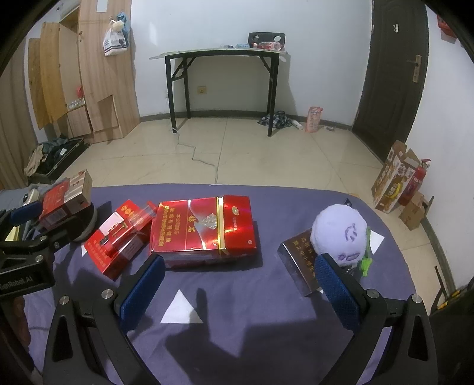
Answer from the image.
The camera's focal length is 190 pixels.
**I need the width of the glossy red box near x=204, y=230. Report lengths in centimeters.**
Something like 6.4 cm.

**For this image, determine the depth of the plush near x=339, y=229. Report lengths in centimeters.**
14.1 cm or so.

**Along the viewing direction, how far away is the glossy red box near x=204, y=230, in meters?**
0.165 m or so.

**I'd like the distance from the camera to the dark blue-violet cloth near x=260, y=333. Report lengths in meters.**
Maybe 0.146 m.

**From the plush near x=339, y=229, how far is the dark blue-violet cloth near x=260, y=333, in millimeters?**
Approximately 121 mm.

